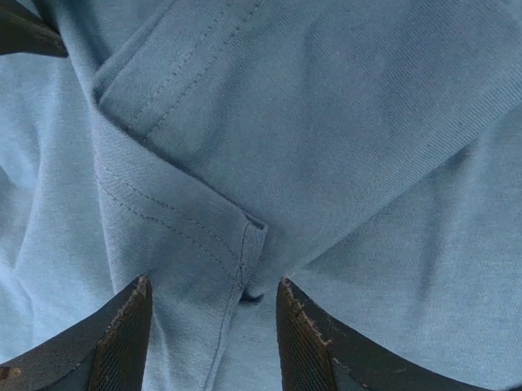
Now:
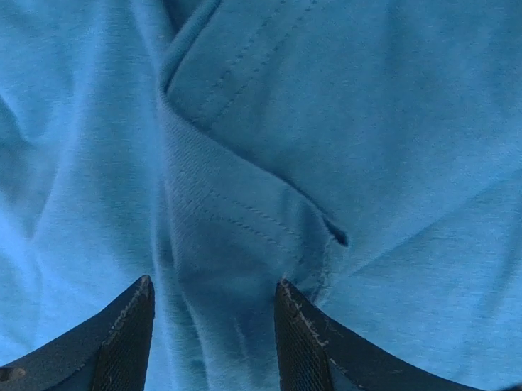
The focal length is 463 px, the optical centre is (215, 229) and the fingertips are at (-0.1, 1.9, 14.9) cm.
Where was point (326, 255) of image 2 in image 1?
[256, 266]
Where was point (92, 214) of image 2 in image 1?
[61, 244]
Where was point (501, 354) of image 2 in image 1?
[432, 363]
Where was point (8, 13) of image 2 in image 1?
out of view
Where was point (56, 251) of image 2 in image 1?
[35, 278]
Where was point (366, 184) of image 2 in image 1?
[284, 195]
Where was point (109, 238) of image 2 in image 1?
[78, 265]
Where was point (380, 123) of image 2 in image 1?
[296, 137]
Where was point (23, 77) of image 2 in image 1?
out of view
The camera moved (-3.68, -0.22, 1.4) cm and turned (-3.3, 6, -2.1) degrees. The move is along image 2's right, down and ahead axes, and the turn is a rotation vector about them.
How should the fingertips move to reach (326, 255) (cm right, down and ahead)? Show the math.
In image 1: (256, 266)
Lens distortion: small
With the camera's turn undone = (256, 266) rotated by (3.3, -6, 2.1) degrees = (206, 240)
Shift in x = 206 - 326 = -120 px
Pixels from centre = 206 - 215 = -9 px
Depth = (focal length * move right - pixels from centre * move ahead) / shift = (463 * (-3.68) - (-9) * 1.4) / (-120) = (-1703.84 - (-12.6)) / (-120) = -1691.24 / (-120) = 14.1 cm
Right of the camera = (x - centre x) * depth / focal length = (326 - 215) * 14.1 / 463 = 3.4 cm
Down from the camera = (y - centre y) * depth / focal length = (255 - 229) * 14.1 / 463 = 0.8 cm
From the fingertips = (right, down, depth) - fingertips = (3.4, 0.8, 14.1) - (-0.1, 1.9, 14.9) = (3.5, -1.1, -0.8) cm
Between the fingers? maybe
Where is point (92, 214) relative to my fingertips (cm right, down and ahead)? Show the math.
In image 1: (61, 244)
Lens distortion: small
With the camera's turn undone = (61, 244) rotated by (3.3, -6, 2.1) degrees = (5, 211)
Shift in x = 5 - 92 = -87 px
Pixels from centre = 5 - 215 = -210 px
Depth = (focal length * move right - pixels from centre * move ahead) / shift = (463 * (-3.68) - (-210) * 1.4) / (-87) = (-1703.84 - (-294)) / (-87) = -1409.84 / (-87) = 16.2 cm
Right of the camera = (x - centre x) * depth / focal length = (92 - 215) * 16.2 / 463 = -4.3 cm
Down from the camera = (y - centre y) * depth / focal length = (214 - 229) * 16.2 / 463 = -0.5 cm
From the fingertips = (right, down, depth) - fingertips = (-4.3, -0.5, 16.2) - (-0.1, 1.9, 14.9) = (-4.2, -2.4, 1.3) cm
Between the fingers? no
